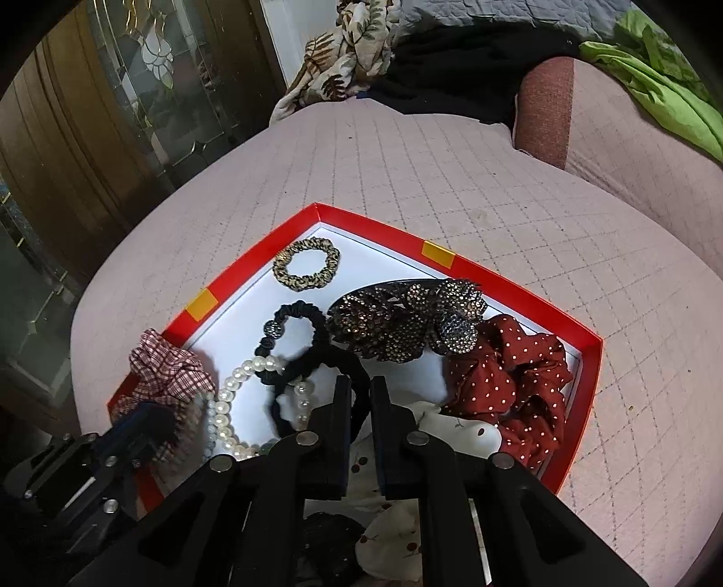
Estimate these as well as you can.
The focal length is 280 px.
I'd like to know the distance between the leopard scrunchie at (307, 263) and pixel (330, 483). I get 18.5 centimeters.
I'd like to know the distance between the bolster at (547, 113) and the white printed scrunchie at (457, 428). I get 48.6 centimeters.
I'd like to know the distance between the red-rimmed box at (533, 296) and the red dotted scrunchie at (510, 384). I get 6.6 centimeters.
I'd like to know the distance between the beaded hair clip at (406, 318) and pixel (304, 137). I get 46.2 centimeters.
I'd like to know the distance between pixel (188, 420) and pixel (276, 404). I get 6.4 centimeters.
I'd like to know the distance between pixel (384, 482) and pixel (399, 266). I get 16.7 centimeters.
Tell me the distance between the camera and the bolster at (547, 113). I'd estimate 27.9 centimeters.
